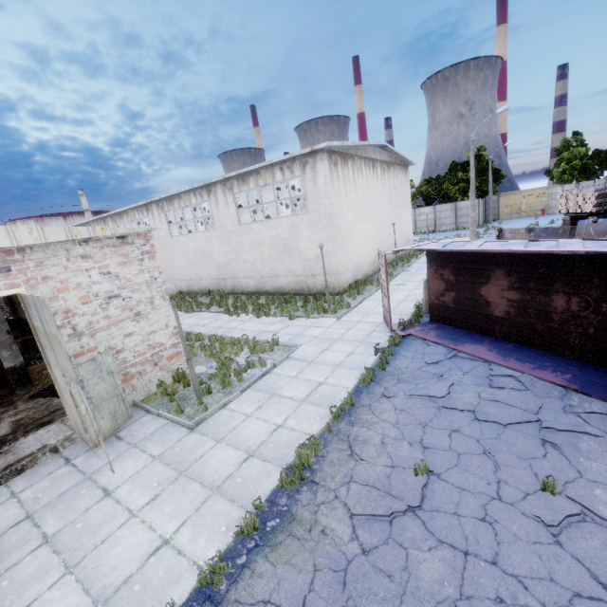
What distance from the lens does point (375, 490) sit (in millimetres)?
5141

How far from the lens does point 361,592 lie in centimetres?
380

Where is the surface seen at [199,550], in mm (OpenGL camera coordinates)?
(-1583, -3765, -4625)

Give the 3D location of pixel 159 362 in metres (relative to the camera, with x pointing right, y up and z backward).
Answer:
(-4.72, -1.95, -9.96)

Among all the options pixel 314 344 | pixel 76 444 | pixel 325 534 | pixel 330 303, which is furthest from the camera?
pixel 330 303

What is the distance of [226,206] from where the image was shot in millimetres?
20625

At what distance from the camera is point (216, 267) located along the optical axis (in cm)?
2306

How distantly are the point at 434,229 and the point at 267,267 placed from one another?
109ft

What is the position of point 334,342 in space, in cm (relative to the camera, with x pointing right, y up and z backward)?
(116, -148, -1140)

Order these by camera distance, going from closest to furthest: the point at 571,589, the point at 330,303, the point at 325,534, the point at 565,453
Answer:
the point at 571,589 < the point at 325,534 < the point at 565,453 < the point at 330,303

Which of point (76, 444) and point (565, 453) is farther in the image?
point (76, 444)

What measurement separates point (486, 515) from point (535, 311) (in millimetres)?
5962

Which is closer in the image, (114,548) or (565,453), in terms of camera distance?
(114,548)

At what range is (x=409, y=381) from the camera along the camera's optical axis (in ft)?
26.6

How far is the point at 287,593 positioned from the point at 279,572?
0.29m

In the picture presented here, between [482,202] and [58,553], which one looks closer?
[58,553]

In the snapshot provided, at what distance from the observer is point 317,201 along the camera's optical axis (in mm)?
16812

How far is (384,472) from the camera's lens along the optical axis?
5449 millimetres

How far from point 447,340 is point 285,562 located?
779 centimetres

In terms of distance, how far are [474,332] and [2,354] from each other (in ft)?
54.0

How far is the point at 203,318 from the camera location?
17.9m

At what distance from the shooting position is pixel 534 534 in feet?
13.5

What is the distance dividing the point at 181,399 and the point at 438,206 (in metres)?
44.5
